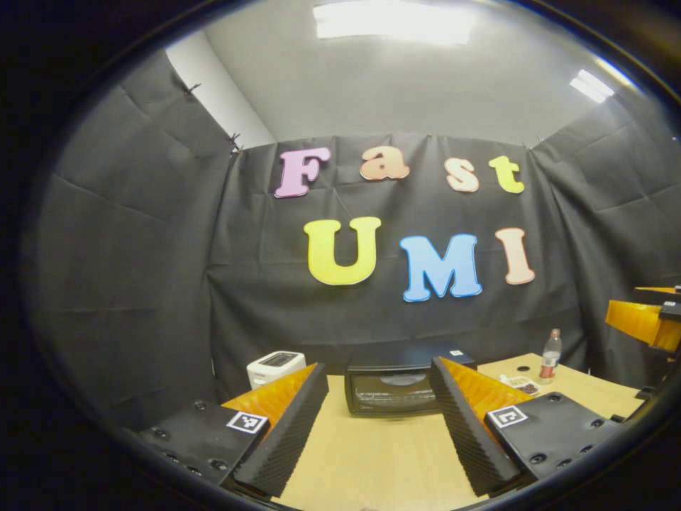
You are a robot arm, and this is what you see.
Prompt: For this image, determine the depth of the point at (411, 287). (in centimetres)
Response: The depth is 93.2cm.

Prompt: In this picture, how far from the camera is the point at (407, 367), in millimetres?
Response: Around 498mm.

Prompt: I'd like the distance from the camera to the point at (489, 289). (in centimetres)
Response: It's about 86.9cm away.

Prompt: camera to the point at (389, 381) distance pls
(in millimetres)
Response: 493mm from the camera.

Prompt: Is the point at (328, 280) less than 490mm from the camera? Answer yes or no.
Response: No

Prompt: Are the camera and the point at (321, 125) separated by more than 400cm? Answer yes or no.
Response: No

